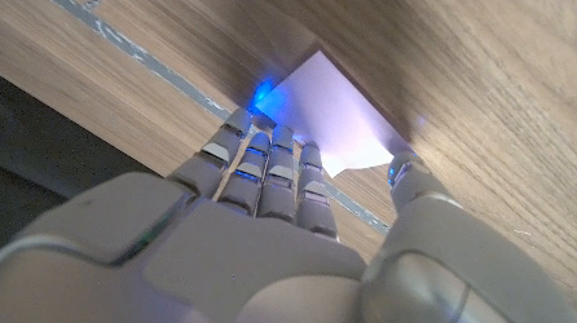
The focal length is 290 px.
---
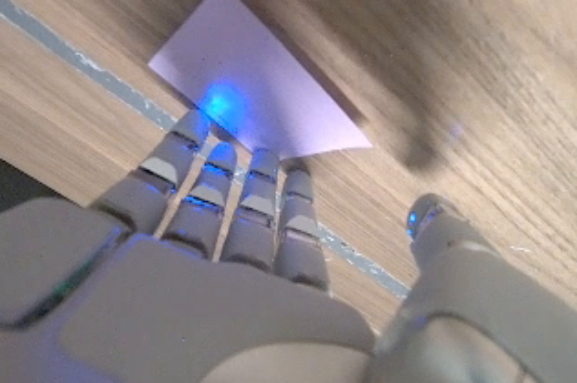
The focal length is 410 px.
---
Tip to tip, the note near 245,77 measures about 5.8 cm.
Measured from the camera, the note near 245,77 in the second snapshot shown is 12.6 cm away.
